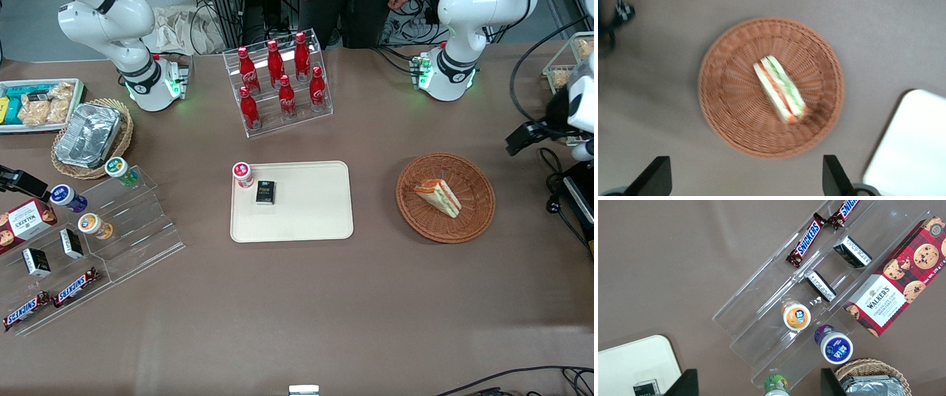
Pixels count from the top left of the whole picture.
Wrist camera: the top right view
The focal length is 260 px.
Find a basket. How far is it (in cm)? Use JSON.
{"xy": [730, 110], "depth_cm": 57.1}
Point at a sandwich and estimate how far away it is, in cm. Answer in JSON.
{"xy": [780, 89], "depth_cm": 49.0}
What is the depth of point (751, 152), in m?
0.54
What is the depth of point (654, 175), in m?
0.12
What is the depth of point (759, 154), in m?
0.54
